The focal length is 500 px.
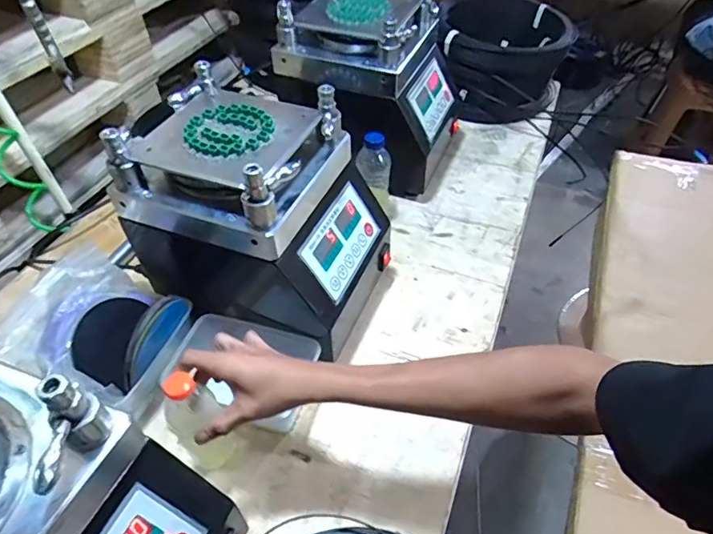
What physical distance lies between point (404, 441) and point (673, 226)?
0.919 metres

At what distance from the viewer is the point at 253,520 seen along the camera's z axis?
54.8 centimetres

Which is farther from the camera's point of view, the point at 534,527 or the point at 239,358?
the point at 534,527

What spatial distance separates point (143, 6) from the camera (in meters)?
1.108

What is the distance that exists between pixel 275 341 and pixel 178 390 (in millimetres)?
183

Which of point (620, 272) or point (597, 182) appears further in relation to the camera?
point (597, 182)

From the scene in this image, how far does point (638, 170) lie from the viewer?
1.237 m

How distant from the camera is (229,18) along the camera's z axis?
4.351 feet

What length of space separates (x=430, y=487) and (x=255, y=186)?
393mm

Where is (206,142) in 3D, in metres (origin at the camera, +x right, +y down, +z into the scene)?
(-0.169, -0.140, 0.576)

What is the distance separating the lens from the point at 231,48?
130.0cm

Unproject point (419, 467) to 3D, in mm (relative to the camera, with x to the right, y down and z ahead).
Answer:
(77, 244, 585)

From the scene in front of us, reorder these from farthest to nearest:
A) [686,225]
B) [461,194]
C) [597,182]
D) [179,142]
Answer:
[597,182], [686,225], [461,194], [179,142]

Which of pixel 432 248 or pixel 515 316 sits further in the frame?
pixel 515 316

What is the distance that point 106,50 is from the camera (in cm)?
102.2

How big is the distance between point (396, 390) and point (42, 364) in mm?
422

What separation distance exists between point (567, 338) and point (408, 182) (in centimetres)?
70.5

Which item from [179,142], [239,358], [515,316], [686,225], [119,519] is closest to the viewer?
[119,519]

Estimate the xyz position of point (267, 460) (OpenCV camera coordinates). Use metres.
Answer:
(-0.108, 0.237, 0.591)

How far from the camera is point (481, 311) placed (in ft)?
2.493

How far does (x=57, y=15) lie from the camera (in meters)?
0.946

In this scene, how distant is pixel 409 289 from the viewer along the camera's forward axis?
790mm

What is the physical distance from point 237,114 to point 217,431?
0.369 meters
